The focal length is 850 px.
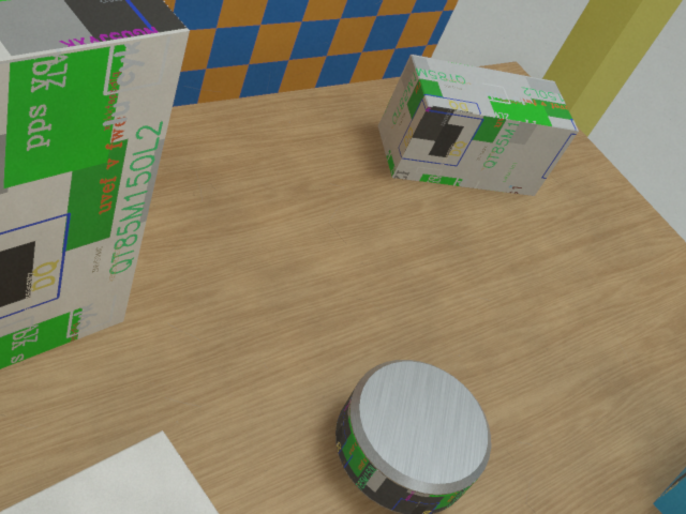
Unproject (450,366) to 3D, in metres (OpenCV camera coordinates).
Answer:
(0.070, 0.071, 0.551)

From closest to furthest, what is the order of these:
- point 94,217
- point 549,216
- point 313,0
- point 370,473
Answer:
1. point 94,217
2. point 370,473
3. point 549,216
4. point 313,0

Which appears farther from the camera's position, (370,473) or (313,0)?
(313,0)

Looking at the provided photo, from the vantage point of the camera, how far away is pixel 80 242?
41.2 cm

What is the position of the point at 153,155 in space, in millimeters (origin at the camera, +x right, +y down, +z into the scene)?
(-87, -47, 397)

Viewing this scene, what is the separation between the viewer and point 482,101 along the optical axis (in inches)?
24.81

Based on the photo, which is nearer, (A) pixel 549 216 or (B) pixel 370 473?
(B) pixel 370 473

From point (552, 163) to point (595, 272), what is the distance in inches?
3.65

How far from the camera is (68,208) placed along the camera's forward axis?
1.270 ft

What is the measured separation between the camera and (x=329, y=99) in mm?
696

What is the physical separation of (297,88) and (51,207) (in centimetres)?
51.6

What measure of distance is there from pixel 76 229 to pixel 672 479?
15.80 inches

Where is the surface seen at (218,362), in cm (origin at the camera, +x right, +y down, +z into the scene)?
(-7.2, 6.1, 49.7)

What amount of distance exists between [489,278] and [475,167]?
9.7cm

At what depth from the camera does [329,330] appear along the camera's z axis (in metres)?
0.54

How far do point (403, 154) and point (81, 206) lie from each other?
30.1 centimetres

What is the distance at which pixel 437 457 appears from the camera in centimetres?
45.9

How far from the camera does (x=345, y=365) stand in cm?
52.4

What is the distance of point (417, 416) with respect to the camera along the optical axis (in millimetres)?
473

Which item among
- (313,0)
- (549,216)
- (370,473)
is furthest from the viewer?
(313,0)

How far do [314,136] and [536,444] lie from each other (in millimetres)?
286

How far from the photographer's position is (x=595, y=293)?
0.64 meters
